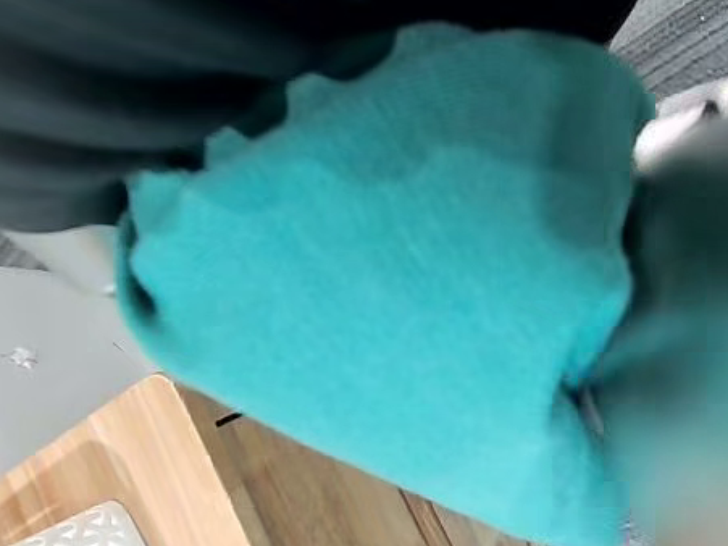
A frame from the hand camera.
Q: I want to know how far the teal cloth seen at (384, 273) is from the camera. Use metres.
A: 0.063 metres
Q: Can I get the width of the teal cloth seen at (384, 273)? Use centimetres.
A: 7.0 centimetres
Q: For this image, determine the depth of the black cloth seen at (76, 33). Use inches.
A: 1.8 inches
